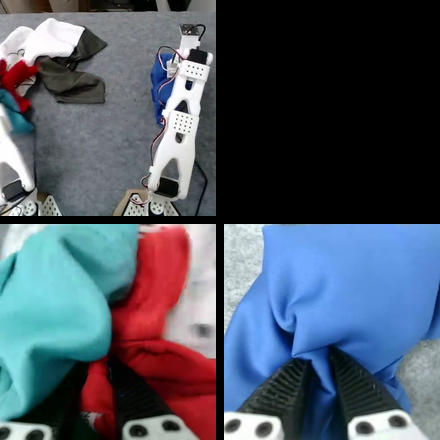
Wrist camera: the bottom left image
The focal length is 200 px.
Let me know the depth of the red shirt at (165, 368).
11.5 cm.
Judging from the image, how far is the spot at pixel (58, 402) from the red shirt at (165, 368)?
6.0 cm.
What's the depth to the spot at pixel (58, 402)?
9.0 cm.
Check: the spot at pixel (215, 339) nearer than 26 cm to camera? (Y/N)
Y.
